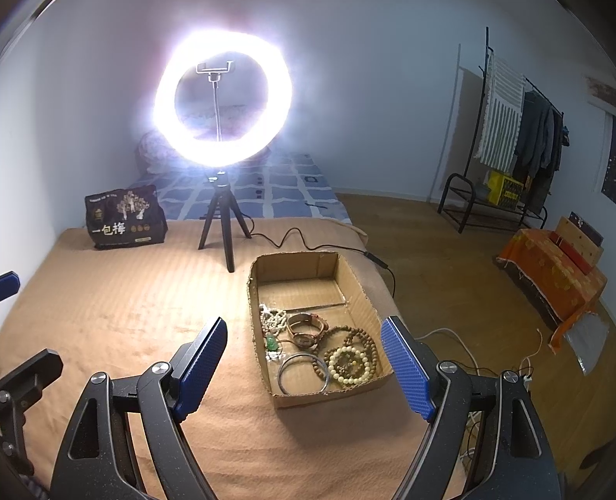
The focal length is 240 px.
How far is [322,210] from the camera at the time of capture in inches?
30.75

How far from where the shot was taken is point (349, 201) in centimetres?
171.8

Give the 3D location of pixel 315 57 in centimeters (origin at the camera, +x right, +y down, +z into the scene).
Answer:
(5.9, -130.1, 123.0)

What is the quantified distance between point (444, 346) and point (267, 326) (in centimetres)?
69.9

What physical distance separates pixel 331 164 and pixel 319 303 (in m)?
1.481

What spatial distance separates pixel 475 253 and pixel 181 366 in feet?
5.480

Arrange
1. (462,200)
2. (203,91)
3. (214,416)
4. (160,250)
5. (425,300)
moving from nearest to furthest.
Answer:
1. (214,416)
2. (203,91)
3. (160,250)
4. (425,300)
5. (462,200)

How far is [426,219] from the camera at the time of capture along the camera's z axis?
1.614 metres

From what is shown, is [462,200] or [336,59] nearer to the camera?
[336,59]

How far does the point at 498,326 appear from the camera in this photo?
2.565 feet

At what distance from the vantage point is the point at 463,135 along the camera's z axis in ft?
5.220

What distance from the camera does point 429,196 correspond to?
1.916m

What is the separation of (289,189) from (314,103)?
0.921 meters

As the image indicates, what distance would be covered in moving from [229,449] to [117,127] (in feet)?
4.077

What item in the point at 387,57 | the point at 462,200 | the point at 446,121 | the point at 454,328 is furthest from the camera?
the point at 462,200

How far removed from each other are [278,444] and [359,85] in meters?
1.849

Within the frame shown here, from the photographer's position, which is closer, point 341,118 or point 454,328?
point 454,328

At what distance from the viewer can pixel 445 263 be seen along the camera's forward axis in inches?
45.88

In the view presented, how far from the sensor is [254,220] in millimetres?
659

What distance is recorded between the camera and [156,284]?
1.355 feet

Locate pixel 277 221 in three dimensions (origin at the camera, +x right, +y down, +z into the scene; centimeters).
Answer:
(-8.6, -8.0, 66.4)

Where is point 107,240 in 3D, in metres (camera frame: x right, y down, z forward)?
(-0.529, -0.029, 0.467)

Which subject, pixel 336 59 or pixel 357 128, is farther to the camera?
pixel 357 128
